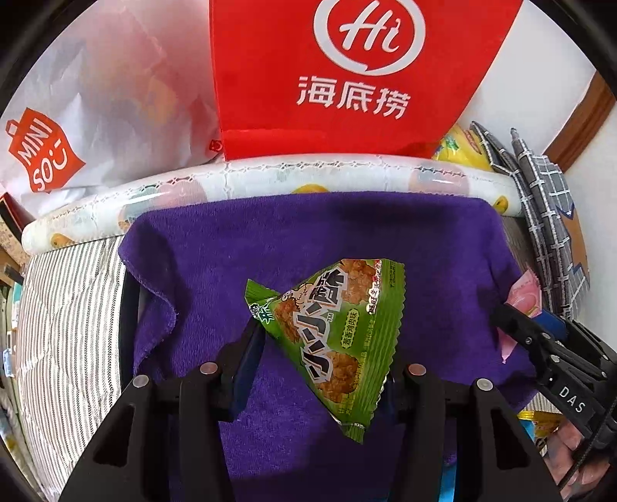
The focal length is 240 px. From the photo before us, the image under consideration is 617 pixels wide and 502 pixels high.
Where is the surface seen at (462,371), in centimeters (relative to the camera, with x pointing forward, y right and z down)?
(15.1, 12.1, 8.8)

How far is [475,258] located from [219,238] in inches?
9.31

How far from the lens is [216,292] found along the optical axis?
0.513 feet

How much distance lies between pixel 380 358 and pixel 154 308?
0.454 feet

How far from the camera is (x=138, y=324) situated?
0.118 m

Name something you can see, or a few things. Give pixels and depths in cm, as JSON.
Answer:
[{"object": "green snack packet", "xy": [332, 336], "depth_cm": 8.3}, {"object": "purple towel", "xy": [309, 231], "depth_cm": 18.2}]

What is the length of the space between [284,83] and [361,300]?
0.547 ft

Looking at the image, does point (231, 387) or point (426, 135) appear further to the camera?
point (426, 135)

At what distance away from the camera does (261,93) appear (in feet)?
0.487

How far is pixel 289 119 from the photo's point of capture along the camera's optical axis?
0.571ft

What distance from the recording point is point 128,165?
140 millimetres

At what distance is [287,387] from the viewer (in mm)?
137

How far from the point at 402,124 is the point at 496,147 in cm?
22.4

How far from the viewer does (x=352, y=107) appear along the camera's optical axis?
0.552ft

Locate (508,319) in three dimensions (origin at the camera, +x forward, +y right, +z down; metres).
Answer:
(0.123, 0.138, 0.040)

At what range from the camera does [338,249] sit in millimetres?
184

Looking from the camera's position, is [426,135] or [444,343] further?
[426,135]

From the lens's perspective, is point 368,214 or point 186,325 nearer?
point 186,325
